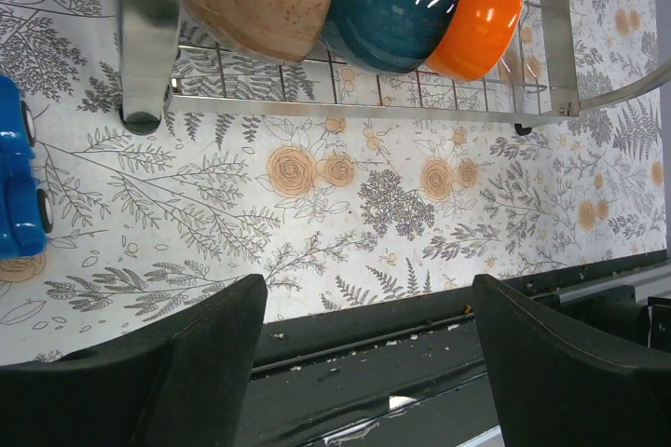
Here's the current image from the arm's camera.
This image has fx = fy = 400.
left/right shift for the dark teal bowl at (381,33): 0.5 centimeters to the right
closer to gripper tips (the orange-white bowl at (469,51), the brown bowl at (266,28)): the brown bowl
